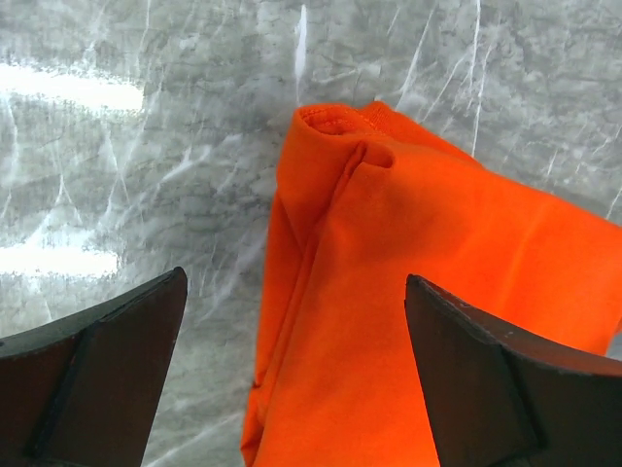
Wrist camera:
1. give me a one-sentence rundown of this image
Two dark gripper fingers are over a bright orange cloth lying partly folded on a grey, streaky, shiny surface.
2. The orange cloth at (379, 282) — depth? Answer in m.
0.195
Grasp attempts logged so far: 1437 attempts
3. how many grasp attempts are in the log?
The log has 1437 grasp attempts so far.
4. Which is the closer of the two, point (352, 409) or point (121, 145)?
point (121, 145)
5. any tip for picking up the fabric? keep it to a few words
Pinch a raised fold gently
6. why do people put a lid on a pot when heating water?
A lid traps heat and steam, so the water boils faster.
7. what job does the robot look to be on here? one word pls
Folding
